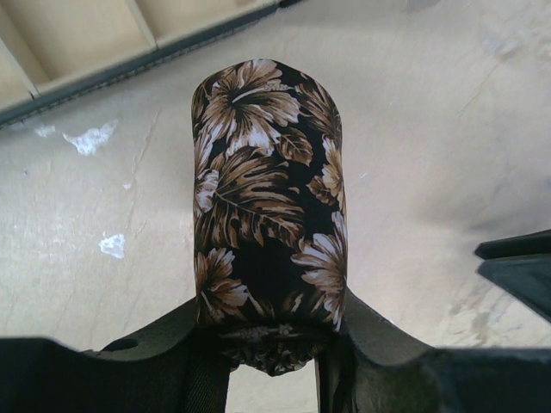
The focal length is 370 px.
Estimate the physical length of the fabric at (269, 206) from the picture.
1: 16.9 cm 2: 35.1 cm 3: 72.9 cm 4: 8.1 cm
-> 4: 8.1 cm
